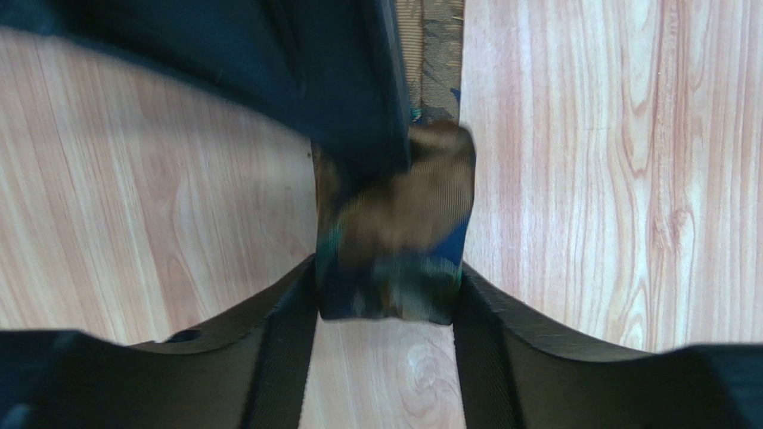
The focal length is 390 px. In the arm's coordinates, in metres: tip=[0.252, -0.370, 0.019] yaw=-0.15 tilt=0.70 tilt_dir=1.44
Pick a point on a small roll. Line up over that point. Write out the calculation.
Small roll: at (394, 242)
Where the gripper would land: (384, 267)
Gap right in the image ≈ 0.003 m
Gap up in the image ≈ 0.018 m
Image right, in the arm's axes = (cos(yaw), sin(yaw)) = (cos(-0.15), sin(-0.15)) = (0.989, -0.149)
Image up, in the arm's axes = (-sin(yaw), cos(yaw)) = (0.149, 0.989)
Move = gap right × image right + gap up × image up = 0.003 × (0.989, -0.149) + 0.018 × (0.149, 0.989) = (0.006, 0.017) m
New position = tip + move = (0.252, -0.370) + (0.006, 0.017) = (0.258, -0.353) m
Distance to move = √(0.006² + 0.017²) = 0.018 m
Lined up before moving (within 0.02 m)? 0.018 < 0.02, so yes
